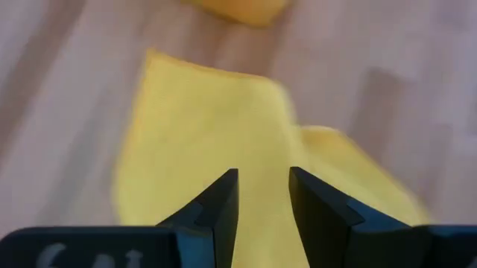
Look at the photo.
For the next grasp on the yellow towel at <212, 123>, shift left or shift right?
Left

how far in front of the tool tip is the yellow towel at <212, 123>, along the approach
4.1 inches

